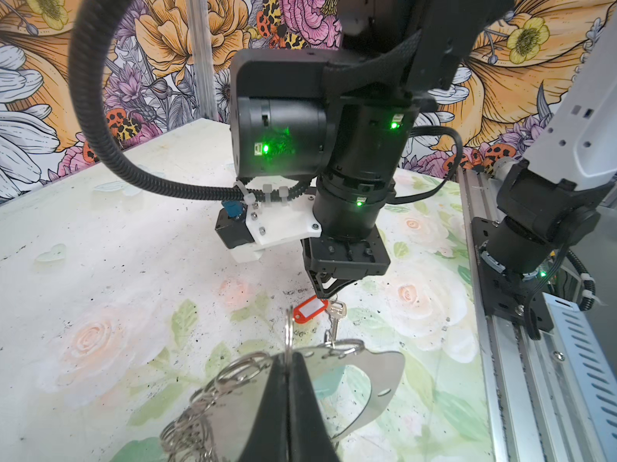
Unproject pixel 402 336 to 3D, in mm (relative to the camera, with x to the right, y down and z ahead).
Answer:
(105, 111, 309)

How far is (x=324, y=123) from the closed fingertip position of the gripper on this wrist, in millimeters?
124

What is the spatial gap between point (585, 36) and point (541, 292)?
428mm

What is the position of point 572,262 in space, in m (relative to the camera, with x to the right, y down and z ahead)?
(0.377, 0.042, 0.407)

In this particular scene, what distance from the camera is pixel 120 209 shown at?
410 millimetres

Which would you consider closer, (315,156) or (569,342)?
(315,156)

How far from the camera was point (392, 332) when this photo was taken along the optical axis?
31.0 cm

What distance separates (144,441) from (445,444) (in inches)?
10.01

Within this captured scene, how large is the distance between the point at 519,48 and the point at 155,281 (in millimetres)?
722

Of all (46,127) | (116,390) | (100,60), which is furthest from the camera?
(46,127)

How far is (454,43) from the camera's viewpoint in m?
0.13

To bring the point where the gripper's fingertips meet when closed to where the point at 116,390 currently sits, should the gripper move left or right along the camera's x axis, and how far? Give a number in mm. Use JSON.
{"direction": "left", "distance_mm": 168}

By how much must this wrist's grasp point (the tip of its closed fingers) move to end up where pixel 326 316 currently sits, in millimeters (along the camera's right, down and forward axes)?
(27, 47, 219)

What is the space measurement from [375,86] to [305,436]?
0.16 meters

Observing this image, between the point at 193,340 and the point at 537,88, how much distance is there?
2.344 ft

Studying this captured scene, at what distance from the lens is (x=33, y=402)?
0.21m

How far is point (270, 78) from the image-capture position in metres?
0.13

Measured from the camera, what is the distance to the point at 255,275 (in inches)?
13.60

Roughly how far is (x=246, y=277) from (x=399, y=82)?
0.891 feet

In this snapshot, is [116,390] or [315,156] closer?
[315,156]

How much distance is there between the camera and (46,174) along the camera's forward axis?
46.1 cm

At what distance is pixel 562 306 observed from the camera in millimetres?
371

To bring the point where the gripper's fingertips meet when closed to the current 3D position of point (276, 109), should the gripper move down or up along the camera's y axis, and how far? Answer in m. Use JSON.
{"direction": "up", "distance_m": 0.111}

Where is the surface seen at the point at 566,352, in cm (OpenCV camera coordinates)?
(28.8, 12.7, 32.0)

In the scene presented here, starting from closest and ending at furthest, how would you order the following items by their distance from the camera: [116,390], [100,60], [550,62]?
[100,60] → [116,390] → [550,62]

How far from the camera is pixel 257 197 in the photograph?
215 mm

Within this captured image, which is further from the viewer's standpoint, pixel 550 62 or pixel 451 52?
pixel 550 62
